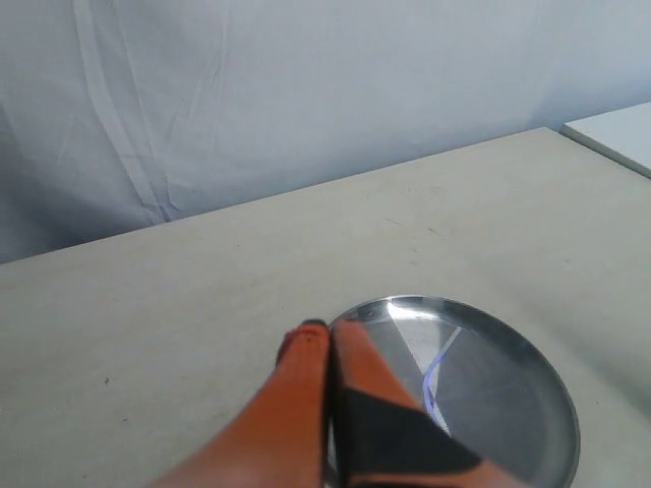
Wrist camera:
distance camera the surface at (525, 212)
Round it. 77 centimeters
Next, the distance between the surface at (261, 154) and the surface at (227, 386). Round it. 41 centimeters
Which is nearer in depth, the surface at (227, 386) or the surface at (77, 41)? the surface at (227, 386)
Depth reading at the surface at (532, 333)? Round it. 57 centimeters
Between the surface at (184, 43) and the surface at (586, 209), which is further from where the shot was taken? the surface at (586, 209)
